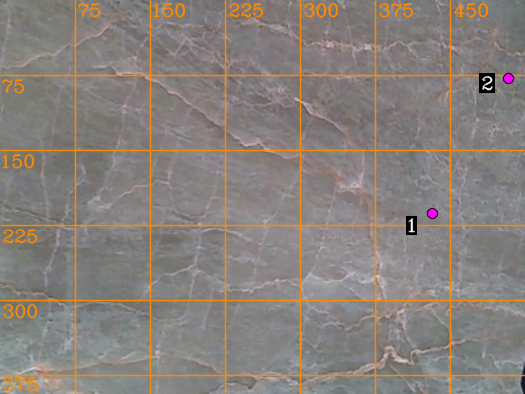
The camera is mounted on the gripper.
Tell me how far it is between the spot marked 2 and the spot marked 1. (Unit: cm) Approximately 6.9 centimetres
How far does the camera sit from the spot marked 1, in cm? Approximately 22.1 centimetres
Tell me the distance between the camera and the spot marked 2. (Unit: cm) Approximately 23.1 centimetres
